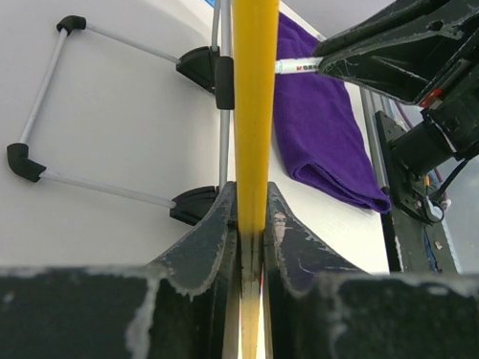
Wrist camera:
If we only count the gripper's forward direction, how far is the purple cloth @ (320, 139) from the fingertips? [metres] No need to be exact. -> 0.20 metres
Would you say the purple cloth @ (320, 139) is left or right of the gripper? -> Right
